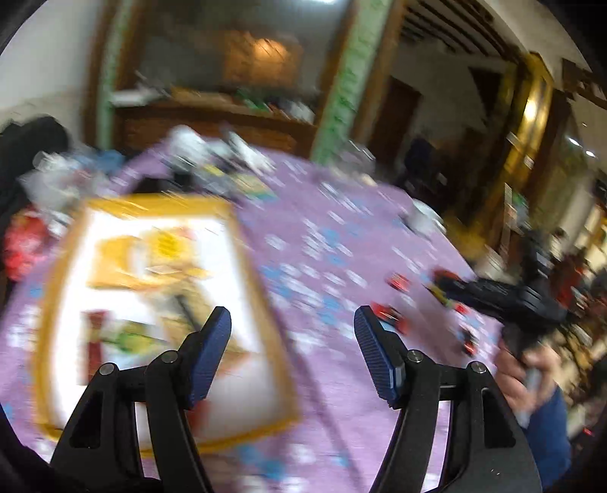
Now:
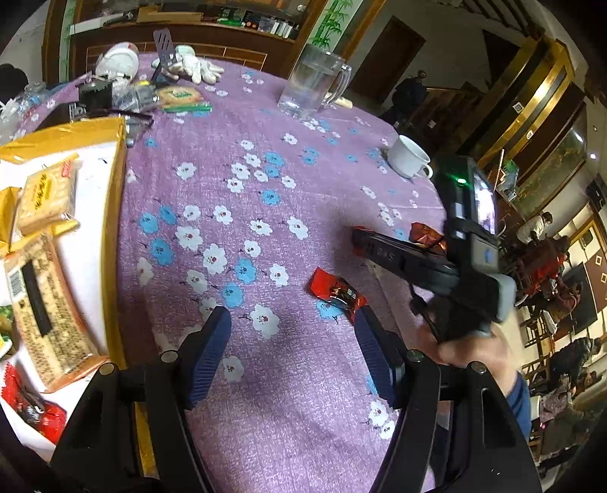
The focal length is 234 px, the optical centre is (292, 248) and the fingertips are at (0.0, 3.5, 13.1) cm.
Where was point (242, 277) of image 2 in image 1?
[332, 308]
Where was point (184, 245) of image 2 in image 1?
[292, 288]
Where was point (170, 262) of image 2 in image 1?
[289, 298]
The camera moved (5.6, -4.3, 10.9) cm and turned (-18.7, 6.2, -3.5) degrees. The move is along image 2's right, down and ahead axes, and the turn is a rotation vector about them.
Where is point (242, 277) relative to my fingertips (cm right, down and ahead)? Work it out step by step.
Same point in image 1: (332, 308)
Lens distortion: small
Without the rotation = (332, 308) rotated by (18.7, -6.2, 3.5) degrees = (304, 232)
Shift in x = 304 − 242 = 62 px
Pixels from centre = 304 − 292 = 12 px
Depth = (focal length × move right − pixels from centre × move ahead) / shift = (234 × 5.6 − 12 × 10.9) / 62 = (1310.4 − 130.8) / 62 = 1179.6 / 62 = 19.0 cm
Right of the camera = (x − centre x) × depth / focal length = (242 − 292) × 19.0 / 234 = -4.1 cm
Down from the camera = (y − centre y) × depth / focal length = (277 − 248) × 19.0 / 234 = 2.4 cm
From the fingertips = (right, down, depth) − fingertips = (-4.1, 2.4, 19.0) − (0.0, 3.5, 13.1) = (-4.1, -1.1, 5.9) cm
Would the fingertips close on that exact spot? no
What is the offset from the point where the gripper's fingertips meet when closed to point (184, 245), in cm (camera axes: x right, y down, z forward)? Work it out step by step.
Same point in image 1: (292, 288)
Lens distortion: too large to triangulate
Estimated depth ≈ 17.8 cm
Right of the camera ≈ -8.9 cm
Down from the camera ≈ -0.3 cm
From the fingertips = (right, down, depth) − fingertips = (-8.9, -0.3, 17.8) − (0.0, 3.5, 13.1) = (-8.9, -3.8, 4.7) cm
Would the fingertips close on that exact spot? no
